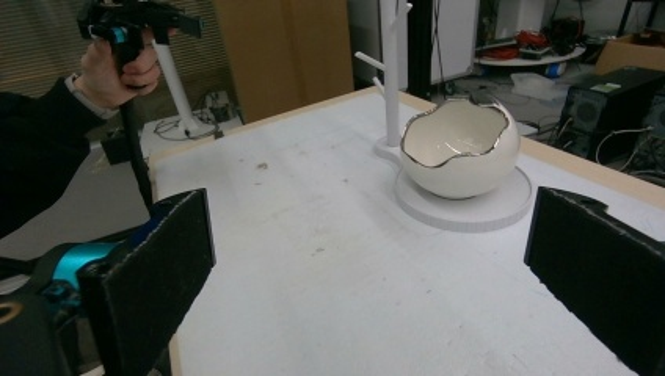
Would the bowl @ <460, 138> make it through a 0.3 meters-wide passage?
Yes.
